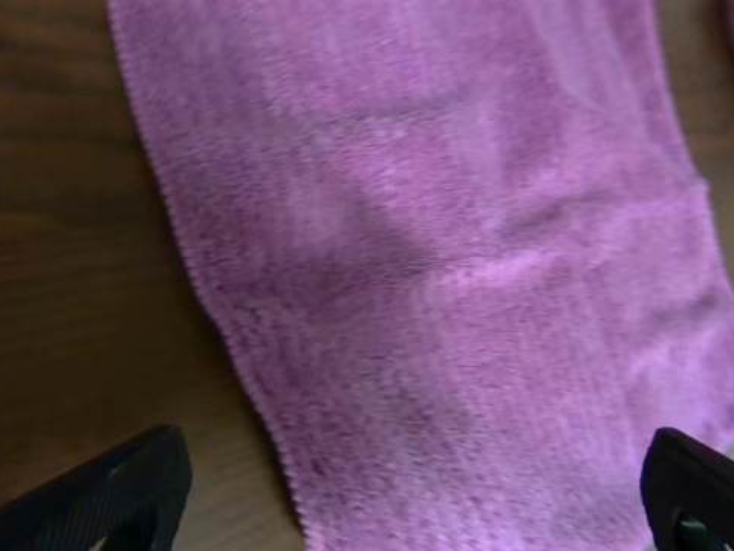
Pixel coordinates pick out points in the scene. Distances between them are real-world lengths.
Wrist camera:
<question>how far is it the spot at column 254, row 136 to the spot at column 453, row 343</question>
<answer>About 100 mm.</answer>
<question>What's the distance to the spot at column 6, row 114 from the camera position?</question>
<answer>About 133 mm.</answer>
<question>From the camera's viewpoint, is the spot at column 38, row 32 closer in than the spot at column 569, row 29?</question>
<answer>Yes.</answer>
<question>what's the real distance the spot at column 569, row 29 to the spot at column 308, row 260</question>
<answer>About 213 mm.</answer>
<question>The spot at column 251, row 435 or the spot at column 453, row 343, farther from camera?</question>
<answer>The spot at column 453, row 343.</answer>
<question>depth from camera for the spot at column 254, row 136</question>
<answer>About 164 mm.</answer>
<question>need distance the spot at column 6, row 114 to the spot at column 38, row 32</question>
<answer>About 26 mm.</answer>
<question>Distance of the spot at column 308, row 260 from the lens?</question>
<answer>About 164 mm.</answer>
